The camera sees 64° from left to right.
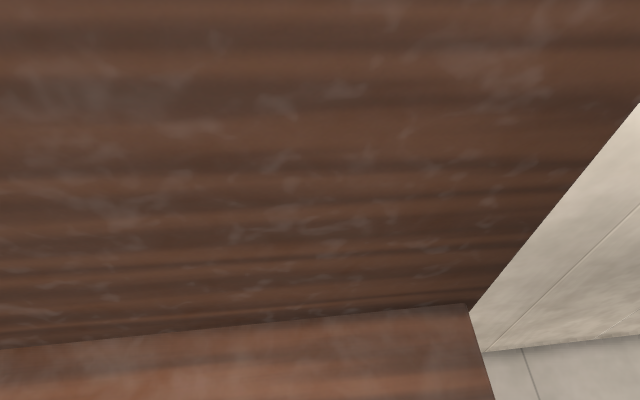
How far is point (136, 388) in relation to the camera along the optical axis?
0.559 m

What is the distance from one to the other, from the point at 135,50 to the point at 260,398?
1.374 ft

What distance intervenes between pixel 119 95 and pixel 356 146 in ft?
0.513

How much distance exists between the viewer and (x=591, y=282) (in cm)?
97.4

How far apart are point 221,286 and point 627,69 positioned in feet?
1.276

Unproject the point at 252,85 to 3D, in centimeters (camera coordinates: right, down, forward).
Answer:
(-3.9, -6.7, 29.9)

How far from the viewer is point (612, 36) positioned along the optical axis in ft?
1.001

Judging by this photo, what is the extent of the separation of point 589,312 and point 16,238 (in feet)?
3.693

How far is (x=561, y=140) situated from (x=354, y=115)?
0.168 meters

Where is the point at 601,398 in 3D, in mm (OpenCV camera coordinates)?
(681, 480, 1239)

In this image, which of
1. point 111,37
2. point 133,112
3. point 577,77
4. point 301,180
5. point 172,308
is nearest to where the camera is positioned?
point 111,37

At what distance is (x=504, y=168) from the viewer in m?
0.406

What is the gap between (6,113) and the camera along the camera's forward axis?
292 mm

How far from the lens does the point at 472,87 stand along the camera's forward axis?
1.067 feet

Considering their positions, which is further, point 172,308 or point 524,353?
point 524,353

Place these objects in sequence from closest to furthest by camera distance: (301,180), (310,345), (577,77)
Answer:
(577,77), (301,180), (310,345)

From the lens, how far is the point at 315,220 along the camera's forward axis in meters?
0.433

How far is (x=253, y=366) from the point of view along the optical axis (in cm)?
58.2

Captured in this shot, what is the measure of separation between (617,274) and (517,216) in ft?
2.039

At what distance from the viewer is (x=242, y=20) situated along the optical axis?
10.32 inches

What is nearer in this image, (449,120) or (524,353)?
(449,120)

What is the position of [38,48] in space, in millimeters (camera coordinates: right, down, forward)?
(-143, -77, 260)
